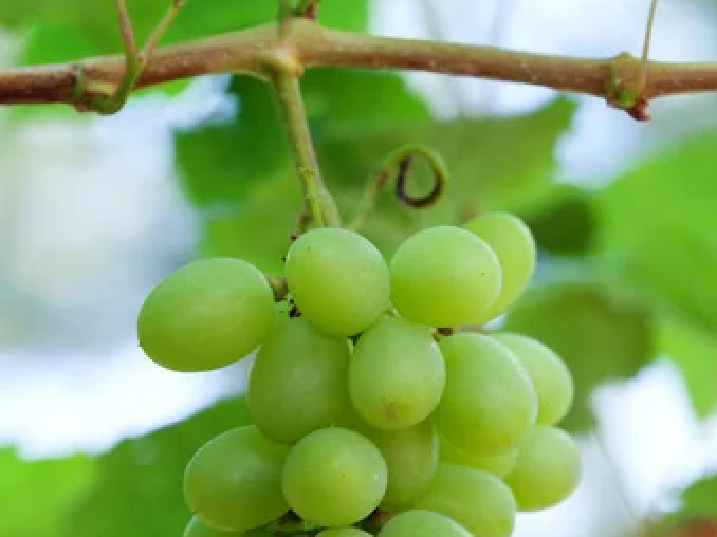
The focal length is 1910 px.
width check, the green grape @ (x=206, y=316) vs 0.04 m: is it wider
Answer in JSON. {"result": false}
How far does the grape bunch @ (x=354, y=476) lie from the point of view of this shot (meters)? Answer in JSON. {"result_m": 0.306}
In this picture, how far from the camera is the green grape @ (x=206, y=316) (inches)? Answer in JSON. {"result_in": 12.2}
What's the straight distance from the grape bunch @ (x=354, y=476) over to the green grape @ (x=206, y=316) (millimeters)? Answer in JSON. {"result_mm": 36}
